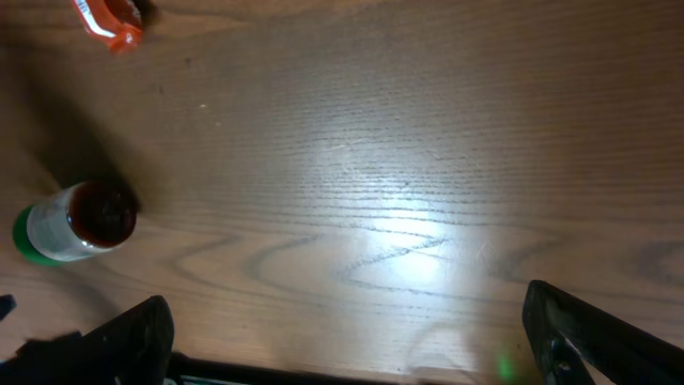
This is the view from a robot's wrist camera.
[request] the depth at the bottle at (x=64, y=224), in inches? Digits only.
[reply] 11.4
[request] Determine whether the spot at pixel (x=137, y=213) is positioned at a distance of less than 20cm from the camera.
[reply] no
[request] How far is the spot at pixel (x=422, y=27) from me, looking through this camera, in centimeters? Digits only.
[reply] 21.8
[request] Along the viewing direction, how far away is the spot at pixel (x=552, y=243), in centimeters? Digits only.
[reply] 26.5
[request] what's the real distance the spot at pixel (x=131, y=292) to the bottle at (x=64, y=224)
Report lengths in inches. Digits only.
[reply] 6.6
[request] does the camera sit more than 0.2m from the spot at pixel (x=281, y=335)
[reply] yes
